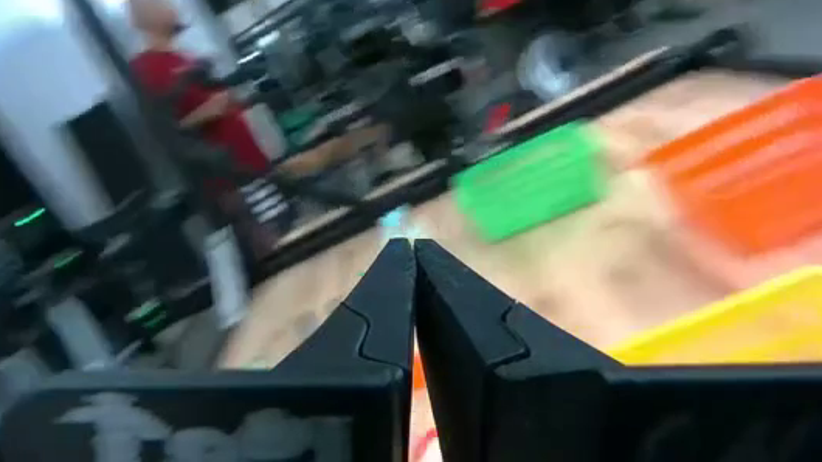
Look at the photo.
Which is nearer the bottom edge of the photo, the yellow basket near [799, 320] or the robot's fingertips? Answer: The yellow basket near [799, 320]
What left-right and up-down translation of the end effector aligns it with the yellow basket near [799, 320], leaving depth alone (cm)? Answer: Right: 19.4 cm, down: 9.0 cm
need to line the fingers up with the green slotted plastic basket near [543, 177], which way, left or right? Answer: Right
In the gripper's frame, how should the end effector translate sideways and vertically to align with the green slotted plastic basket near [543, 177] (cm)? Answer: Right: 15.9 cm, down: 11.7 cm
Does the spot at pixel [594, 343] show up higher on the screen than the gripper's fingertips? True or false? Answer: False
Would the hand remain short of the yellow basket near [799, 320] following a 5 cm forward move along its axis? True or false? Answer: True
